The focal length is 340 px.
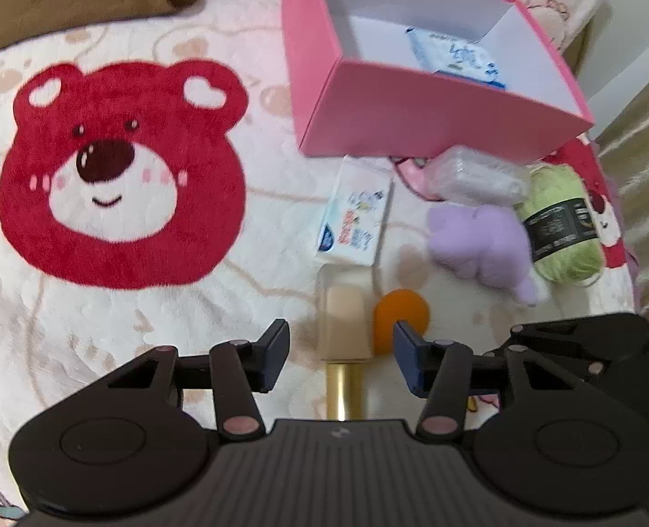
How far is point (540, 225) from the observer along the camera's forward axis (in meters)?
0.27

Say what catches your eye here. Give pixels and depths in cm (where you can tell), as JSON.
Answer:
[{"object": "tissue pack", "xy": [358, 216], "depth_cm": 24.1}, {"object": "orange sponge", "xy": [401, 320]}, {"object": "bear-print blanket", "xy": [122, 173], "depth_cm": 21.3}, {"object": "clear bottle", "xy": [345, 320]}]

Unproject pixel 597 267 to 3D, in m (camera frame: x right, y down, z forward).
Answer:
(0.259, 0.007, 0.246)

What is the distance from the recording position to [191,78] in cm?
24.7

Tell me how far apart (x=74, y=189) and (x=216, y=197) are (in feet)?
0.38

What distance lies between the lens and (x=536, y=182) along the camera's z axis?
0.898ft

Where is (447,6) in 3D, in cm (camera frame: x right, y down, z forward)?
(14.2, -30.5, 29.7)

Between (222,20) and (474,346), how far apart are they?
390mm

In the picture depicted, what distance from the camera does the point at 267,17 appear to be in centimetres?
28.5

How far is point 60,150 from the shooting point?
20.0cm

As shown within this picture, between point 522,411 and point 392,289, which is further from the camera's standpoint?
point 392,289

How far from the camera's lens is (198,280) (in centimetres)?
21.3

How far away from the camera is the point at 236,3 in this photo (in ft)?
0.92

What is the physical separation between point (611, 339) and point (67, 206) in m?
0.35

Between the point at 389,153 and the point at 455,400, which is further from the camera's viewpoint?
the point at 389,153

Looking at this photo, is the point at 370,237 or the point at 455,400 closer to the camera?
the point at 455,400

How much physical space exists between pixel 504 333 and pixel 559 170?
170 millimetres

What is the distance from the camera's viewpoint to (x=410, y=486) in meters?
0.04
